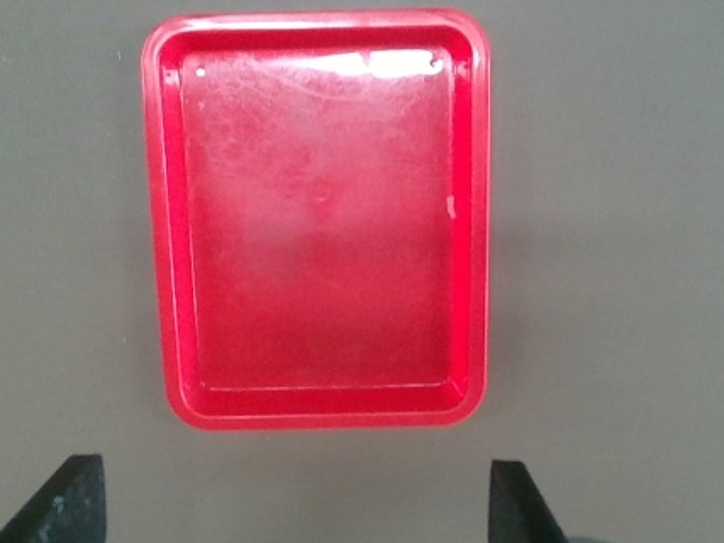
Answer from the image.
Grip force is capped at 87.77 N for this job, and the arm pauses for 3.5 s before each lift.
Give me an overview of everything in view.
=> An empty red tray with rounded corners lies on a plain grey surface, with bright light reflecting off its top edge. Two dark gripper fingers reach in from the bottom left and bottom right. Nothing else is clearly visible.
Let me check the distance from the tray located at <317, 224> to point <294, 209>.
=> ~2.3 centimetres.
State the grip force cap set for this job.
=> The grip force is capped at 87.77 N.
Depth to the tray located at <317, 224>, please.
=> ~54.2 centimetres.
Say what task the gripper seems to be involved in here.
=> Possibly approaching a container
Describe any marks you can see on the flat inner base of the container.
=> It has fine, pale scratches and scuffs, mostly toward the top.
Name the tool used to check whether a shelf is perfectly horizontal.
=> A spirit level
